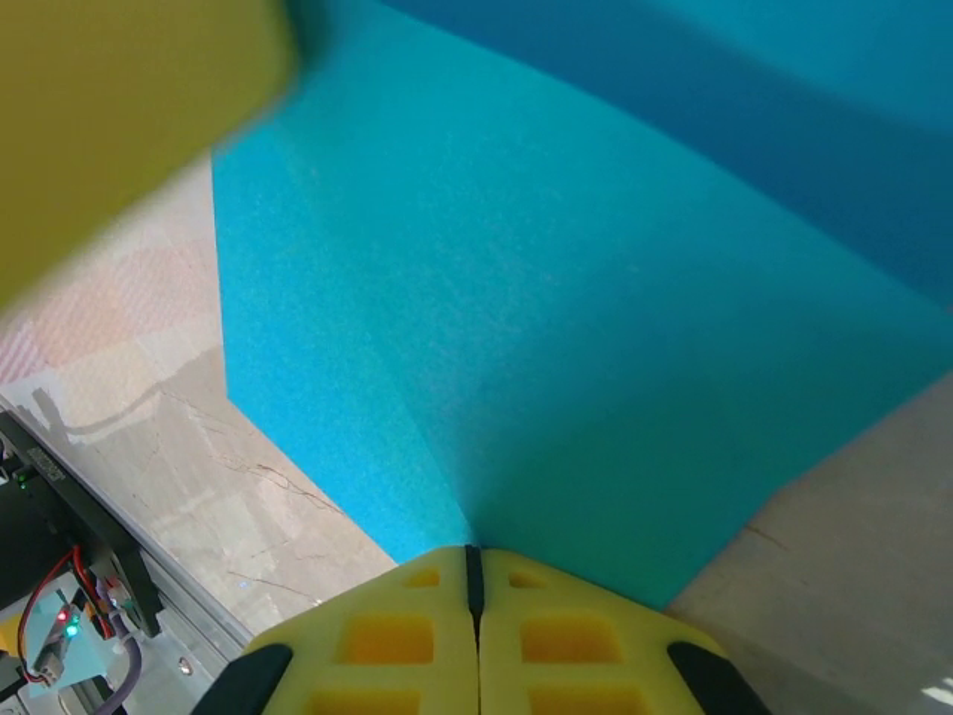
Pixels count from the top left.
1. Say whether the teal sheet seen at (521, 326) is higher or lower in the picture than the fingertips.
higher
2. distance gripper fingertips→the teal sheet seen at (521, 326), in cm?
4.8 centimeters
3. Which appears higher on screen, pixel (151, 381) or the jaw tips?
pixel (151, 381)
